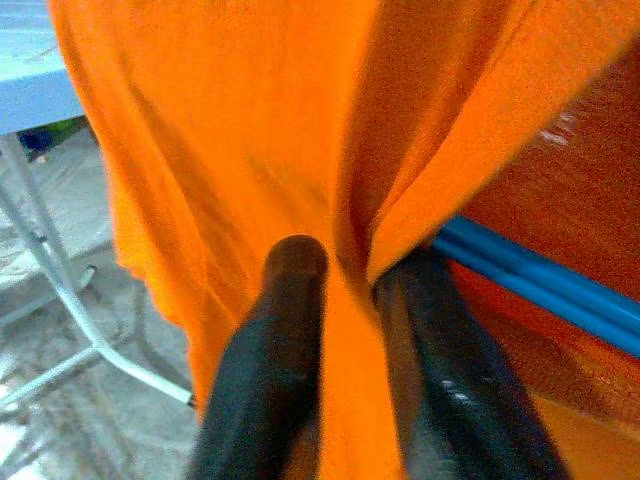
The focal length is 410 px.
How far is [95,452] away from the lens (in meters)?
0.79

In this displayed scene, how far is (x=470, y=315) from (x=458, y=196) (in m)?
0.02

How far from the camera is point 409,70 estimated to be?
6.5 centimetres

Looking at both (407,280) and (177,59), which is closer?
(407,280)

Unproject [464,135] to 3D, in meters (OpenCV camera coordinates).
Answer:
(0.021, -0.016, 0.061)

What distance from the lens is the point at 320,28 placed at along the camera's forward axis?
0.237 ft

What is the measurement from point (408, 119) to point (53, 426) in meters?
1.04

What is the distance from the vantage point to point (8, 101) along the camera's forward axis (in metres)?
0.31

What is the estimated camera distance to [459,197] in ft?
0.21

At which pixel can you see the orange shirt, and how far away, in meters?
(300,151), 0.096 meters

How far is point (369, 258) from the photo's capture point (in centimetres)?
8.3

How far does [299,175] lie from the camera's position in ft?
0.33

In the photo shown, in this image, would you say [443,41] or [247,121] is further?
[247,121]

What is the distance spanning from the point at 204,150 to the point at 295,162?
0.04m

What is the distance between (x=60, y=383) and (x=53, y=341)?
13.2 cm

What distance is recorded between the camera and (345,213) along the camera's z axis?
8.4cm

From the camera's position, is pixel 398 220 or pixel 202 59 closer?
pixel 398 220

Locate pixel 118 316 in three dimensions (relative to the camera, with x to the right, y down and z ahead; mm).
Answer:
(-528, 199, 1041)
